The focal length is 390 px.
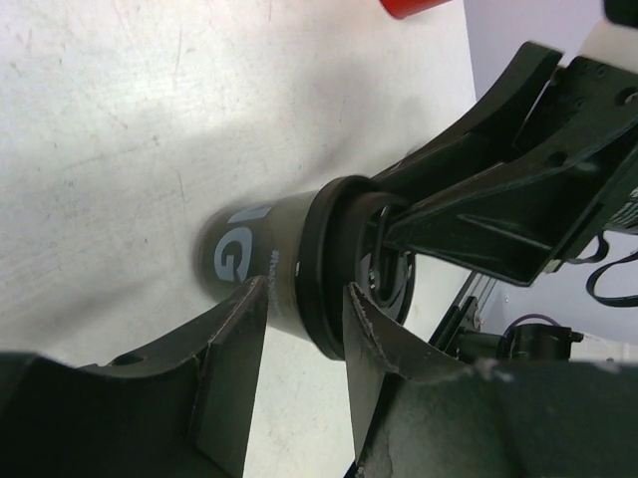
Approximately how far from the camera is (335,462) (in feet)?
1.113

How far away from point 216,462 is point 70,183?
0.150 m

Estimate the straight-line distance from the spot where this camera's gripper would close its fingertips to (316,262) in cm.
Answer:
1.4

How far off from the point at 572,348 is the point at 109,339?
0.470m

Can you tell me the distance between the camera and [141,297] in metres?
0.202

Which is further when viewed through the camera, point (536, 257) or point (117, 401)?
point (536, 257)

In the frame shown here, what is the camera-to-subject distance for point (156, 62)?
20.6 cm

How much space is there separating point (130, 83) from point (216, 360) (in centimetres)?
17.4

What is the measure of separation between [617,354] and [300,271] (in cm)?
45.1

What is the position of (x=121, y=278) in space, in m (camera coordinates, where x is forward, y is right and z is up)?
(0.194, -0.098, -0.017)

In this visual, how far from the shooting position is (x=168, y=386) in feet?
0.181

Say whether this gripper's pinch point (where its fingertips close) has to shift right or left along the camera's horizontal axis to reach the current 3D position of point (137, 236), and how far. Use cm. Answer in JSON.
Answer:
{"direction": "left", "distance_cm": 8.7}

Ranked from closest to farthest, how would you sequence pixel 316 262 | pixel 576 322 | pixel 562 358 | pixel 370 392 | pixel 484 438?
pixel 484 438 → pixel 370 392 → pixel 316 262 → pixel 562 358 → pixel 576 322

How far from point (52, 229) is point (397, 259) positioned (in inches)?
6.22

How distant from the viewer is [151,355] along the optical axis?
7.7 cm

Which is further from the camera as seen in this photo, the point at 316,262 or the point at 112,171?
the point at 112,171

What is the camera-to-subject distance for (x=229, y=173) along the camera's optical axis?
0.806 ft

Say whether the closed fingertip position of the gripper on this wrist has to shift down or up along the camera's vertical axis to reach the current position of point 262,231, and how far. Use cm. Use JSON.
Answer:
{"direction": "up", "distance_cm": 2.3}

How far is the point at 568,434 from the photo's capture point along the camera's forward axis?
0.029 m

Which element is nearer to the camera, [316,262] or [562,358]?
[316,262]

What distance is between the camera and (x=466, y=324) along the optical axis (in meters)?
0.578

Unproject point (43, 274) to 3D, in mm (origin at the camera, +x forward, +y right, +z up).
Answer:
(168, -119, -13)

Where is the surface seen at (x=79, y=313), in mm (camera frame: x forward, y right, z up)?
(179, -110, -32)

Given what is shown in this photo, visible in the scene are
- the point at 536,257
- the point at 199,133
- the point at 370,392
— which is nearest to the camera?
the point at 370,392

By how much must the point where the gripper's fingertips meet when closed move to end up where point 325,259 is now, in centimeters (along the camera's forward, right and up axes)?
(1.3, 0.9, 1.1)

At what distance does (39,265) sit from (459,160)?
0.209 metres

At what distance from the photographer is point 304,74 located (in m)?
0.300
